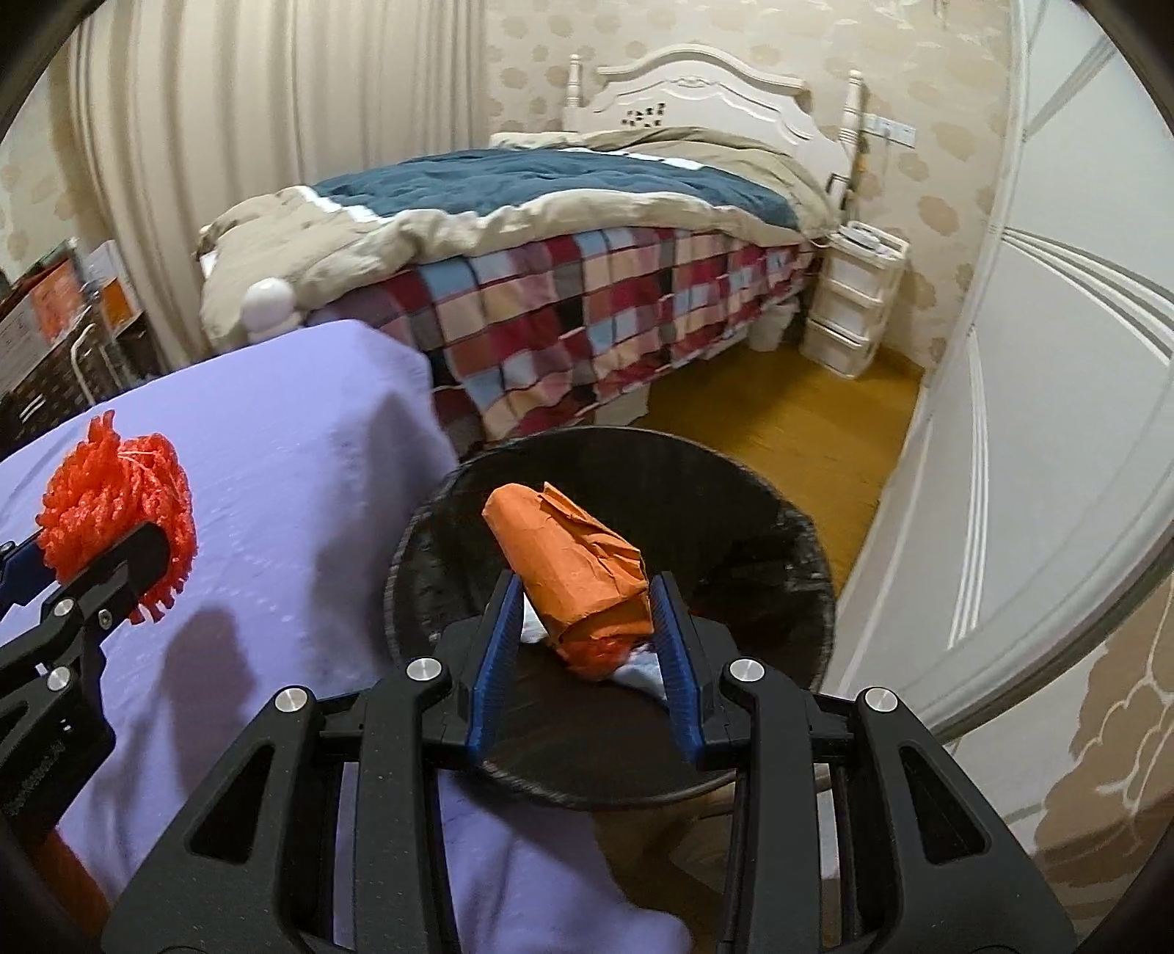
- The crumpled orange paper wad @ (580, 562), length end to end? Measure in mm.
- 54 mm
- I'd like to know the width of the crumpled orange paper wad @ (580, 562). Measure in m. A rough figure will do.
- 0.03 m
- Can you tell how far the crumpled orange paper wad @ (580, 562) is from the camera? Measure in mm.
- 113 mm
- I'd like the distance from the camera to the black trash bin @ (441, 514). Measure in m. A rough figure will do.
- 0.29 m
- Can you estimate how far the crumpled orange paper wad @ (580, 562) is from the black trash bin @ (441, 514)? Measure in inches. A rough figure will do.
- 8 in
